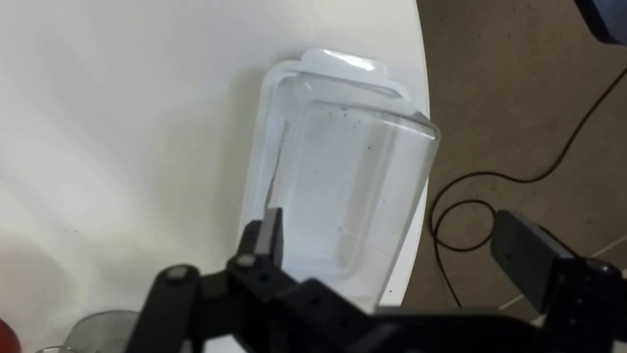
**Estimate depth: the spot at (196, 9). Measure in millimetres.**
approximately 246 millimetres

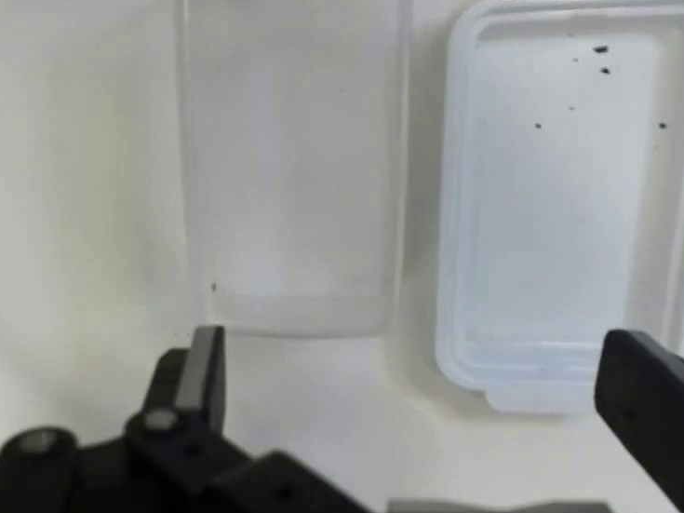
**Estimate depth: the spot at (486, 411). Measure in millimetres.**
approximately 334 millimetres

